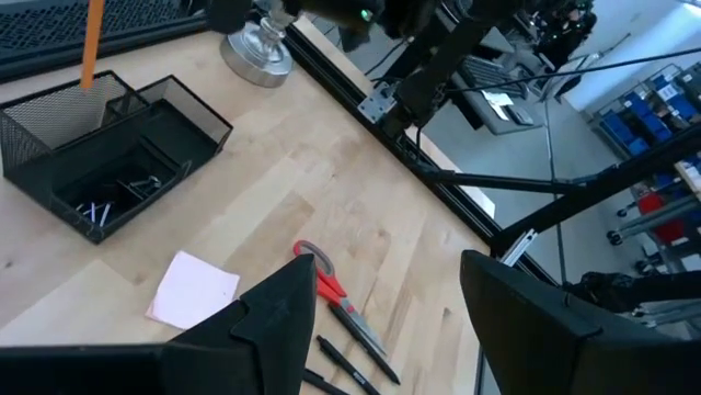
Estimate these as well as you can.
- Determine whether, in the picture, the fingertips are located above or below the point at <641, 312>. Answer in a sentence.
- In the picture, the fingertips are above the point at <641, 312>.
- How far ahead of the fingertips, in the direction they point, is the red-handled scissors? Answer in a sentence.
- The approach depth from the fingertips to the red-handled scissors is about 0.313 meters.
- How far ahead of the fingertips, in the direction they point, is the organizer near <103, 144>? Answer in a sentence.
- The approach depth from the fingertips to the organizer near <103, 144> is about 0.238 meters.
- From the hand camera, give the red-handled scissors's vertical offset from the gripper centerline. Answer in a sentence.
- On the wrist cam picture, the red-handled scissors are away from where the fingers aim, vertically, by 0.221 meters down.
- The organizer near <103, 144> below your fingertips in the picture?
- No.
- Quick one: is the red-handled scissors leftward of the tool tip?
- Yes
